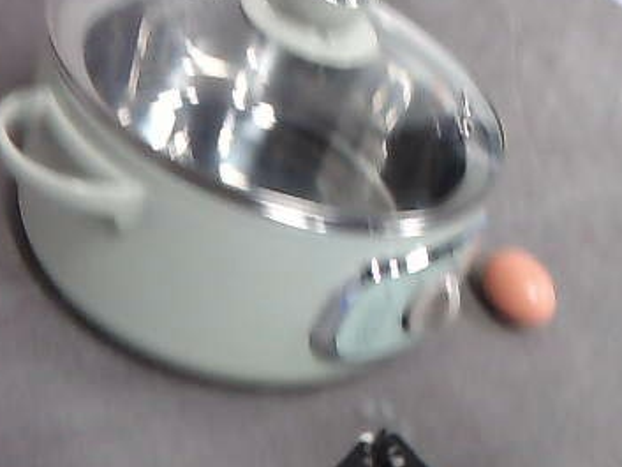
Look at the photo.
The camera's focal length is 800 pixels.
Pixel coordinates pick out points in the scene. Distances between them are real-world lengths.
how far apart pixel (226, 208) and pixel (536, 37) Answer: 693 millimetres
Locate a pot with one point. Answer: (184, 256)
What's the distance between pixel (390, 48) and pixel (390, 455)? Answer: 374 millimetres
